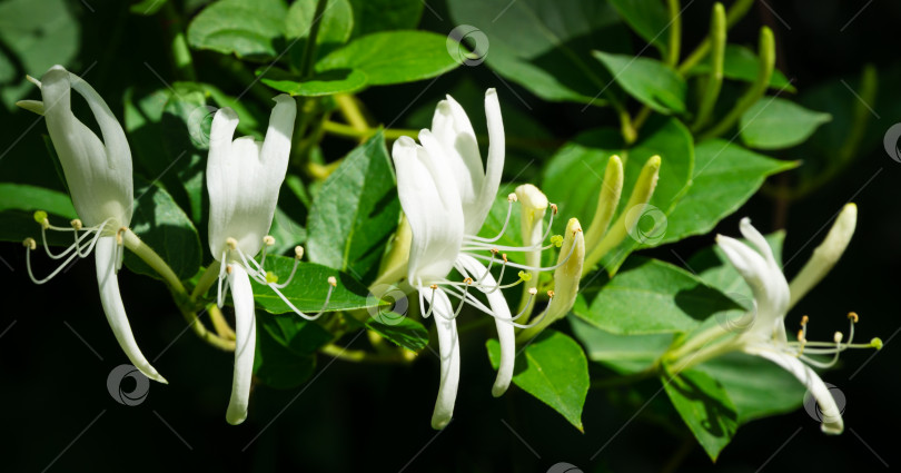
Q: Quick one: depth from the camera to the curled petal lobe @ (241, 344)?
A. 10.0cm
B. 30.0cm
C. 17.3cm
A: C. 17.3cm
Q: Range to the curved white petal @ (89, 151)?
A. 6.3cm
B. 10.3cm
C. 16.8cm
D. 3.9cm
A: C. 16.8cm
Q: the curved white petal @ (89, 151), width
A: 0.9cm
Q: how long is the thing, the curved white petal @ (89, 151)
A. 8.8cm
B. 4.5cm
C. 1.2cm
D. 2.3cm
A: D. 2.3cm
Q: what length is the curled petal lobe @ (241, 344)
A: 2.1cm
